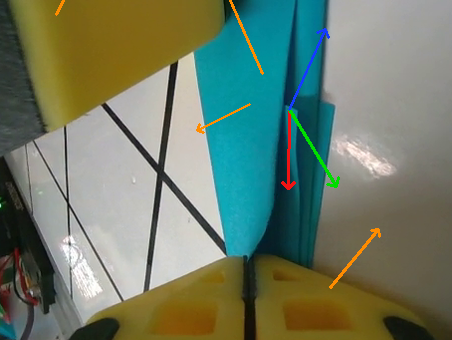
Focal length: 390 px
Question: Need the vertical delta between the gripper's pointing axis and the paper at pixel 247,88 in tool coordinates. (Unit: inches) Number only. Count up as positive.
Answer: +1.7

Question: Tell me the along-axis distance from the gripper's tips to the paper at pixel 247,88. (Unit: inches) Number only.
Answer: 0.5

